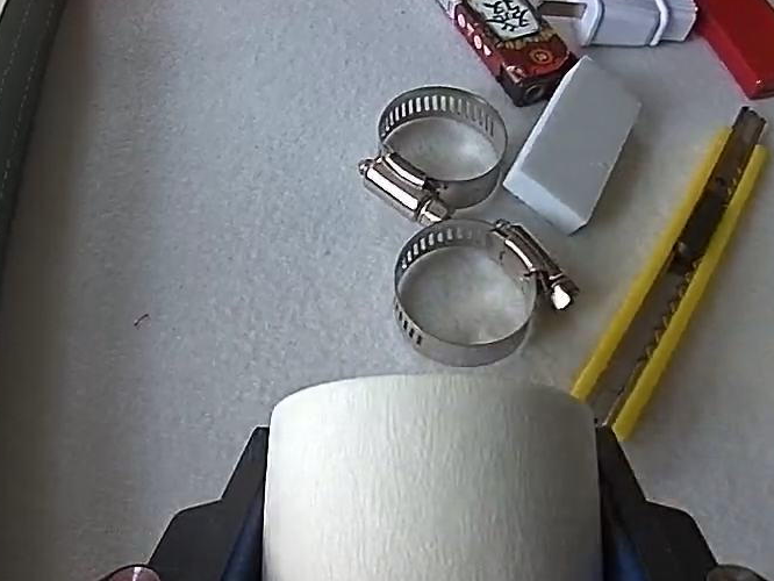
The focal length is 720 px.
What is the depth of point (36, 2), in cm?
19.8
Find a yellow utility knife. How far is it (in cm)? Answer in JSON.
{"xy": [682, 266], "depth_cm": 17.8}
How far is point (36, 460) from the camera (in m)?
0.146
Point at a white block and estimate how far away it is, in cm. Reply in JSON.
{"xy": [572, 144], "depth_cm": 18.7}
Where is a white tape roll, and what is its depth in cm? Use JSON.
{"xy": [438, 522], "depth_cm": 8.0}
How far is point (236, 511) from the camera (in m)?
0.090
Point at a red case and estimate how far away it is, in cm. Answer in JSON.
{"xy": [740, 22], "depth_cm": 22.6}
